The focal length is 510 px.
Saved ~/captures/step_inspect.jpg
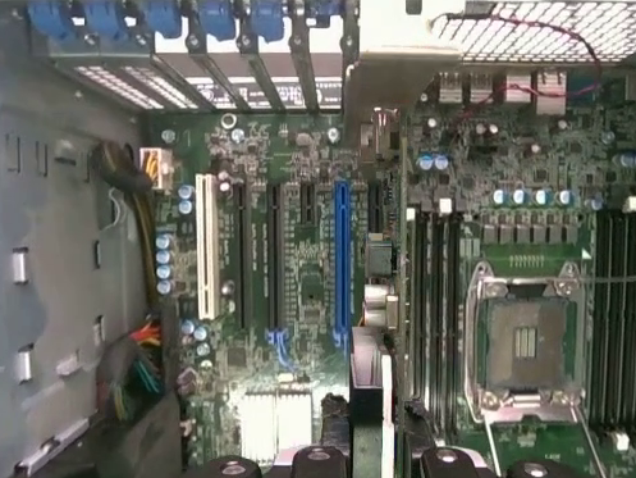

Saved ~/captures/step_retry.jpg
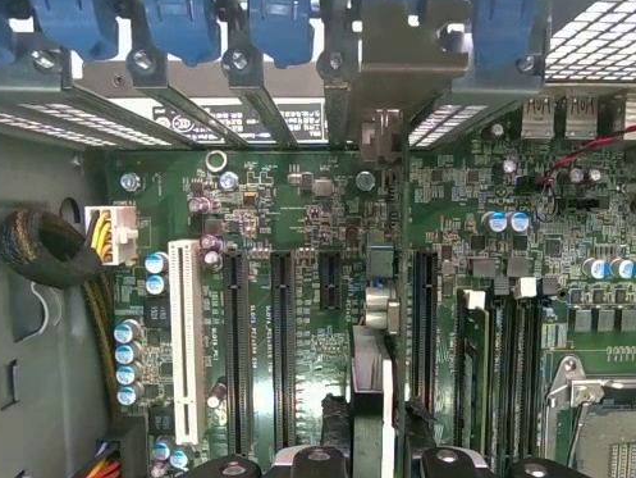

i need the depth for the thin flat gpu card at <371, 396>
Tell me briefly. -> Somewhere near 5.3 inches.
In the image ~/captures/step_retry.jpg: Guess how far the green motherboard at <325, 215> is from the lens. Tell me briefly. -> Looks like 8.6 inches.
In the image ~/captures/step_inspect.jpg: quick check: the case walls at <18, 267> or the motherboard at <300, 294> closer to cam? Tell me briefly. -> Should be the case walls.
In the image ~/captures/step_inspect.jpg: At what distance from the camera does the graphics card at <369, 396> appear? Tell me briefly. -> Roughly 5.0 inches.
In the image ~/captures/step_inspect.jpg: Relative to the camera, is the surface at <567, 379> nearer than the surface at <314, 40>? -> No
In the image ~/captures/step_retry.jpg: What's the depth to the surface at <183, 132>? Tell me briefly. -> 7.1 inches or so.
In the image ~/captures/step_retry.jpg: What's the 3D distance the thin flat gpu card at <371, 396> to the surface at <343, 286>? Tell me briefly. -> I get 3.5 inches.
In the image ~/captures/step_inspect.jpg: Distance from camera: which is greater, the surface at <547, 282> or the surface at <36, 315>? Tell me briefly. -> Looks like the surface at <547, 282>.
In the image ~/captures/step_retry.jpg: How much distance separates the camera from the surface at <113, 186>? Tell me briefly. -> Roughly 8.7 inches from the viewpoint.
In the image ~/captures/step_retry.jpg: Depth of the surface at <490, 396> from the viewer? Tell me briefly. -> 8.6 inches.
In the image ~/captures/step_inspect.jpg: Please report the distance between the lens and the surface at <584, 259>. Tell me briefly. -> Roughly 12.0 inches.
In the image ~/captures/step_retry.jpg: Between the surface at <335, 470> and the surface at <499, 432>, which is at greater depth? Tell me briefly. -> The surface at <499, 432> is the farther one.
